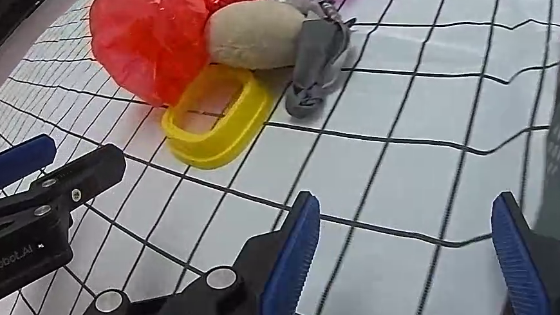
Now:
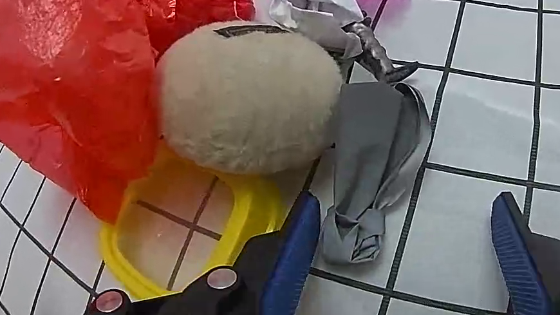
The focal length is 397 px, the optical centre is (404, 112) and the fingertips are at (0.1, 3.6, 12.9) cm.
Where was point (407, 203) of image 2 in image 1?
[340, 89]
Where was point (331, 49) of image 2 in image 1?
[302, 10]
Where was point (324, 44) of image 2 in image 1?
[299, 8]
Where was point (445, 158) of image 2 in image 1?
[366, 65]
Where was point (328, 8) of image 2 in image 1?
out of view
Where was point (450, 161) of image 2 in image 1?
[368, 66]
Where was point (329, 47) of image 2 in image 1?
[301, 9]
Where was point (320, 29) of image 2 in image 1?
[297, 1]
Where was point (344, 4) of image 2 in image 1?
out of view
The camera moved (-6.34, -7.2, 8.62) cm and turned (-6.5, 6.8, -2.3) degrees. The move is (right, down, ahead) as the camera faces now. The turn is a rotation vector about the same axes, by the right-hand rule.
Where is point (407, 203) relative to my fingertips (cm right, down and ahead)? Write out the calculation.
Same point in image 1: (340, 89)
Lens distortion: small
Without the rotation = (340, 89) rotated by (6.5, -6.8, 2.3) degrees = (291, 38)
Parallax in y = 38 - 203 = -165 px
Pixels from centre = 38 - 112 = -74 px
Depth = (focal length * move down - pixels from centre * move ahead) / parallax = (397 * (-7.2) - (-74) * 8.62) / (-165) = (-2858.4 - (-637.88)) / (-165) = -2220.52 / (-165) = 13.5 cm
Right of the camera = (x - centre x) * depth / focal length = (407 - 404) * 13.5 / 397 = 0.1 cm
Down from the camera = (y - centre y) * depth / focal length = (203 - 112) * 13.5 / 397 = 3.1 cm
From the fingertips = (right, down, depth) - fingertips = (0.1, 3.1, 13.5) - (0.1, 3.6, 12.9) = (0.0, -0.5, 0.6) cm
Would closing now pinch that exact spot? maybe
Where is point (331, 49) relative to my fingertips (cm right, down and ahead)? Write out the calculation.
Same point in image 1: (302, 10)
Lens distortion: small
Without the rotation = (302, 10) rotated by (6.5, -6.8, 2.3) degrees = (250, -50)
Parallax in y = -50 - 49 = -99 px
Pixels from centre = -50 - 112 = -162 px
Depth = (focal length * move down - pixels from centre * move ahead) / parallax = (397 * (-7.2) - (-162) * 8.62) / (-99) = (-2858.4 - (-1396.44)) / (-99) = -1461.96 / (-99) = 14.8 cm
Right of the camera = (x - centre x) * depth / focal length = (331 - 404) * 14.8 / 397 = -2.7 cm
Down from the camera = (y - centre y) * depth / focal length = (49 - 112) * 14.8 / 397 = -2.3 cm
From the fingertips = (right, down, depth) - fingertips = (-2.7, -2.3, 14.8) - (0.1, 3.6, 12.9) = (-2.8, -5.9, 1.9) cm
Would closing now pinch that exact spot? no
